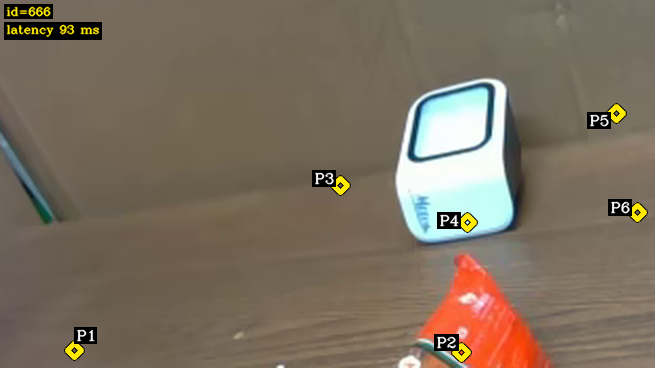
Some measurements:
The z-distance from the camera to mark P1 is 635 mm.
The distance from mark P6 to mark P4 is 127 mm.
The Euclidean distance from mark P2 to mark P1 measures 430 mm.
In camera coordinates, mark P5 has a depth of 589 mm.
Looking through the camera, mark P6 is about 466 mm away.
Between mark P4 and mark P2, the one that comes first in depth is mark P2.
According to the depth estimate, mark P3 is 756 mm from the camera.
